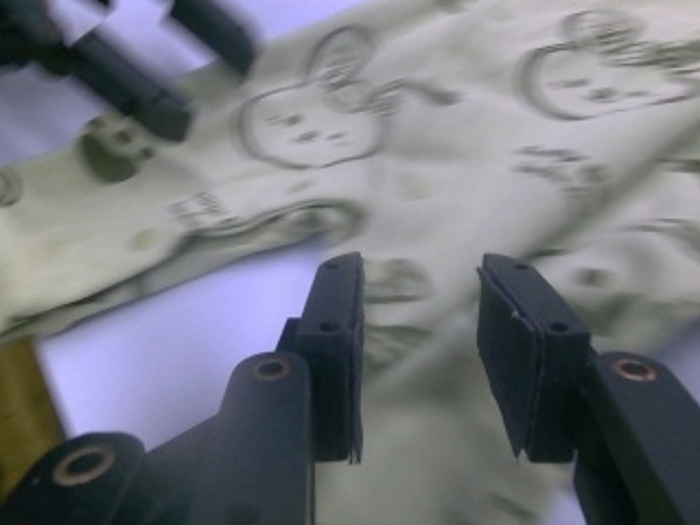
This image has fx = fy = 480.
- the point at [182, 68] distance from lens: 230 mm
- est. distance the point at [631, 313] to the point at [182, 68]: 216 mm
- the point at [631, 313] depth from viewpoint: 124 mm
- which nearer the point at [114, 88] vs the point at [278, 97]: the point at [114, 88]
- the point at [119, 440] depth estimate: 62 mm
